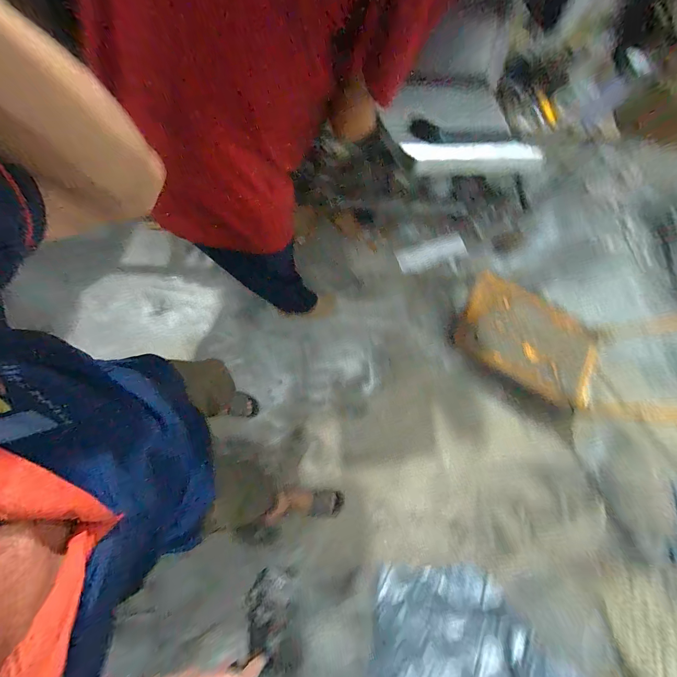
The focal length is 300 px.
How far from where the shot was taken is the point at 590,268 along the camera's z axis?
2.009 m

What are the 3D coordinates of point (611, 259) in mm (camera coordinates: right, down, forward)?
(1761, -507, 1946)

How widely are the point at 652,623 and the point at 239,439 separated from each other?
6.929 feet

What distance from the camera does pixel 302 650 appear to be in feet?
3.973

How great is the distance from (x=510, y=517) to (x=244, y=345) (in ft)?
5.010

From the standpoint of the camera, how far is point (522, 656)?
128.0cm

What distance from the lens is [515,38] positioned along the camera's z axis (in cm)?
90.0

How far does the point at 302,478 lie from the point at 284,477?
77mm

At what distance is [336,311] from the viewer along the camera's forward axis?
162.8 centimetres

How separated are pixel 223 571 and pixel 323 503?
465mm

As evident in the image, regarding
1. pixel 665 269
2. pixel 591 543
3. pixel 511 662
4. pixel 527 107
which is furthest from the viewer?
pixel 665 269

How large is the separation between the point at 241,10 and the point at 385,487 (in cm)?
146.0

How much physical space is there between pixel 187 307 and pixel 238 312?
25.2 cm

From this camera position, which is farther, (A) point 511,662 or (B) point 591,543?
(B) point 591,543

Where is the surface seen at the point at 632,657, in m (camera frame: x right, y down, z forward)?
(1.293, 1.403, 1.327)

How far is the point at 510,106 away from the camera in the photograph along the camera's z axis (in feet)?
3.698

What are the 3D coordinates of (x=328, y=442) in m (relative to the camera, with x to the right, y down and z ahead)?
(-0.047, 0.477, 1.380)

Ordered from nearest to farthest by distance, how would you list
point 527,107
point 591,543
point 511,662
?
point 527,107 < point 511,662 < point 591,543

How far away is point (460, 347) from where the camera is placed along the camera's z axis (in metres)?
1.569

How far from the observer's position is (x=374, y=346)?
1.613 metres

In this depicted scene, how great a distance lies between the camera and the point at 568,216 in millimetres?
2056

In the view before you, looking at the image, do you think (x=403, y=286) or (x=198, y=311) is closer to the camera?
(x=198, y=311)

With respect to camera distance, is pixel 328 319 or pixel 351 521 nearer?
pixel 351 521
